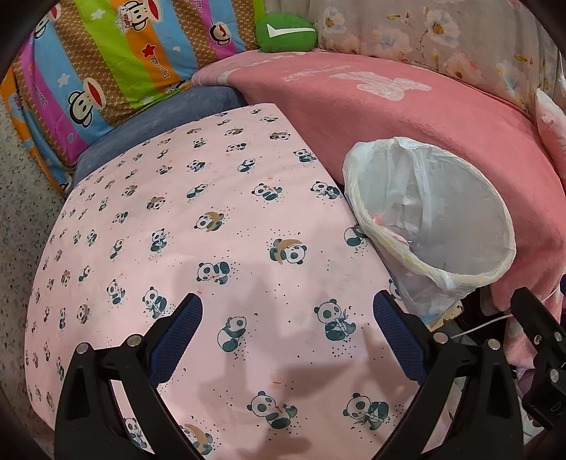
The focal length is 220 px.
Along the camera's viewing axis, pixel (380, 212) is 15 inches out.
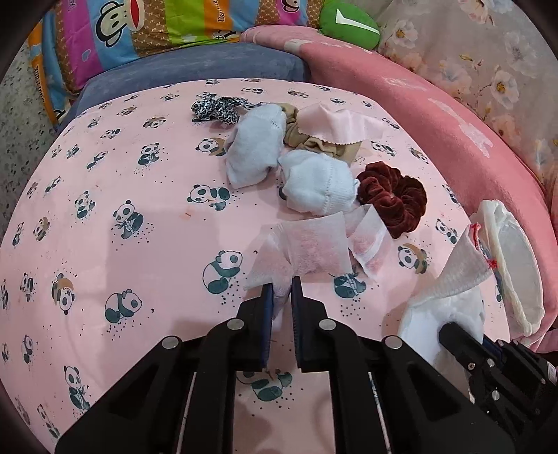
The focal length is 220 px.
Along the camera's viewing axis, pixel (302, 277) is 6 inches out.
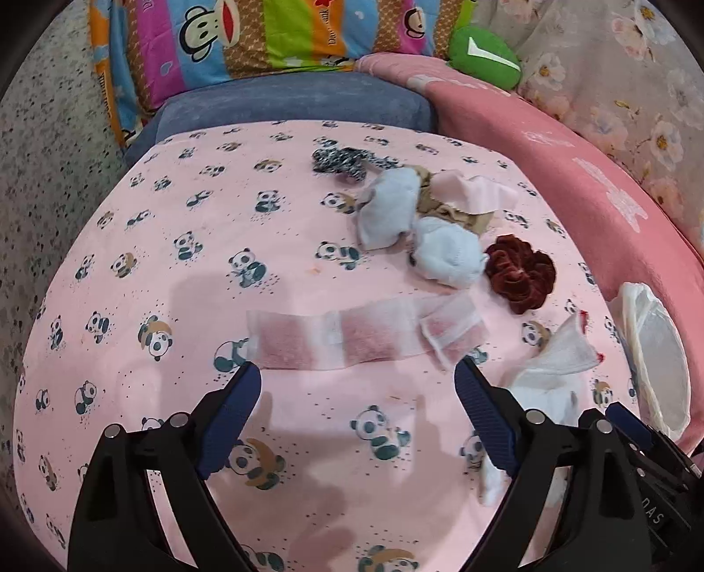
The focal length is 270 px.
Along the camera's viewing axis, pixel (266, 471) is 5 inches out.
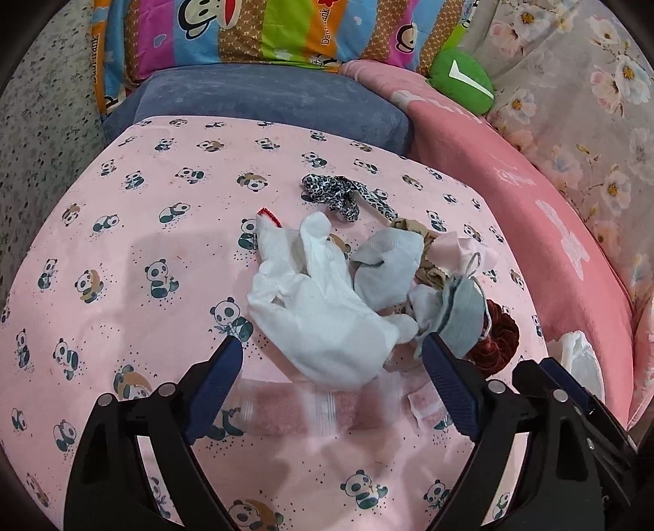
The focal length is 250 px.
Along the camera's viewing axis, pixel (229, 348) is 4 inches out.
